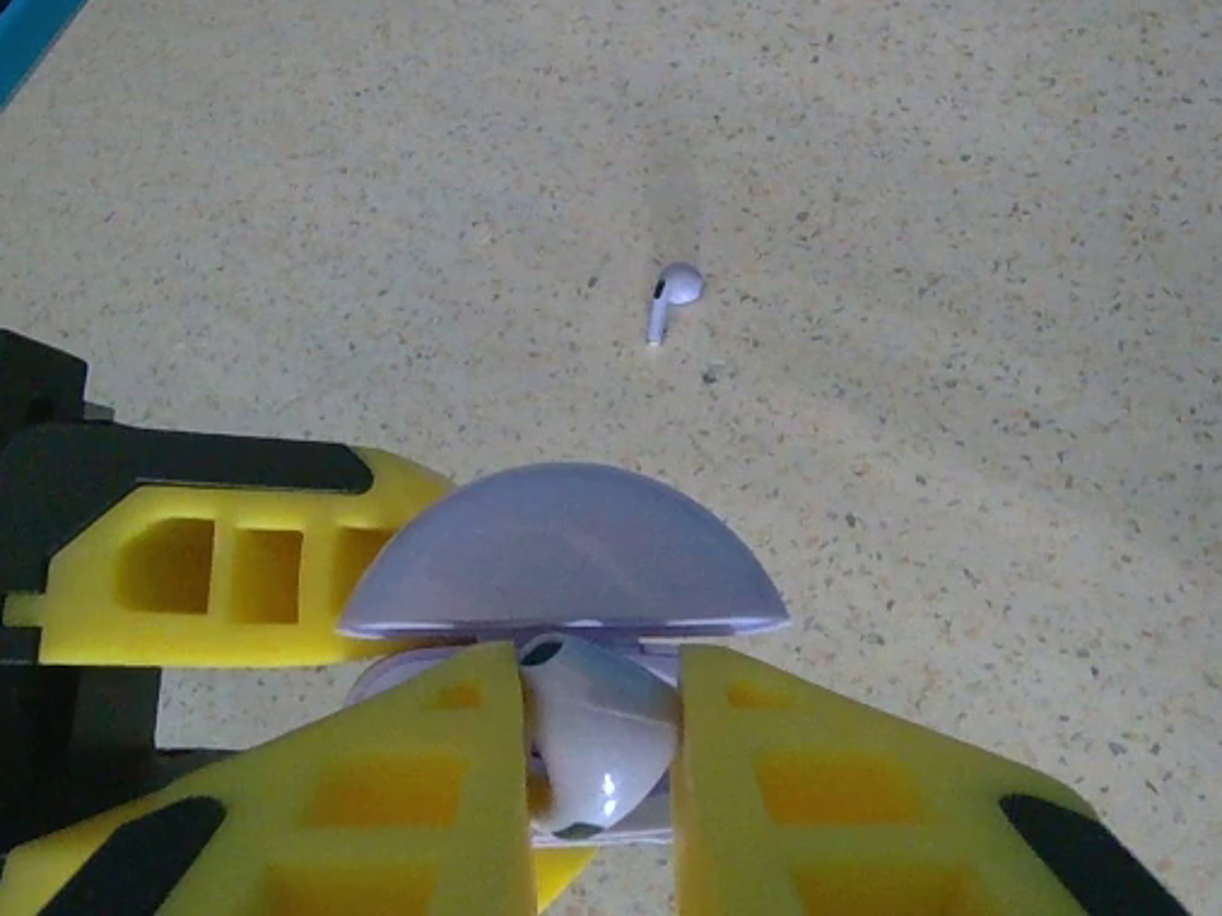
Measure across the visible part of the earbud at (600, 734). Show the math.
True size: about 1.6 cm
Opposite edges: (600, 647), (600, 832)
Size in the image = 832 - 647 = 185 px
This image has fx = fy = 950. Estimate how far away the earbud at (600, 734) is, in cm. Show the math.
Distance = focal length * true size / size in the image = 950 * 1.6 / 185 = 8.2 cm
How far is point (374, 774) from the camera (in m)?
0.071
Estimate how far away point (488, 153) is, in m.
0.422
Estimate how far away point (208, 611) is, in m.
0.104
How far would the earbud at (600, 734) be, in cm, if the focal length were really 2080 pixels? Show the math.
Distance = focal length * true size / size in the image = 2080 * 1.6 / 185 = 18.0 cm
